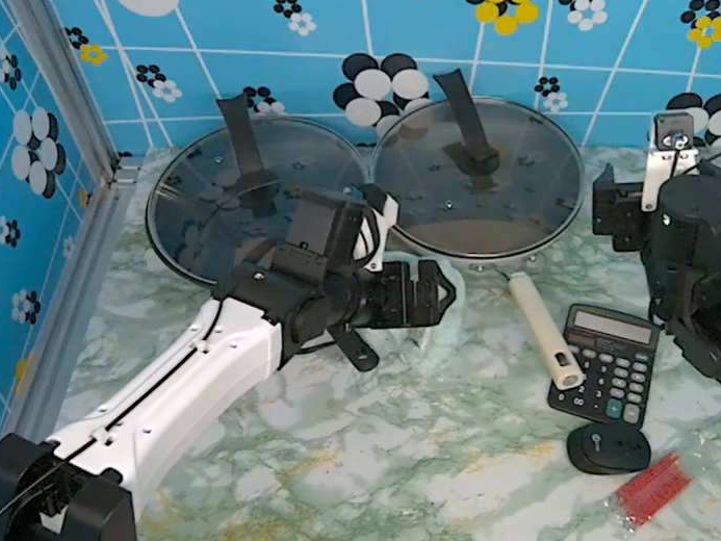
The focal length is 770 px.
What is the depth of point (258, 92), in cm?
116.8
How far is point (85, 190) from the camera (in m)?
1.232
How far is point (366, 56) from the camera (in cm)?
112.8
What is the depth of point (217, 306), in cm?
58.6
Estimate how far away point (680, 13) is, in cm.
107.4
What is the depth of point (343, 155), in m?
1.123
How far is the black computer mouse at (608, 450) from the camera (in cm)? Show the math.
Actual size ≈ 10.4 cm
Endpoints: (565, 450), (651, 450)
Size in pixels = 651 − 565 = 86 px
Distance = focal length × actual size / size in pixels = 770 × 10.4 / 86 = 93.1 cm
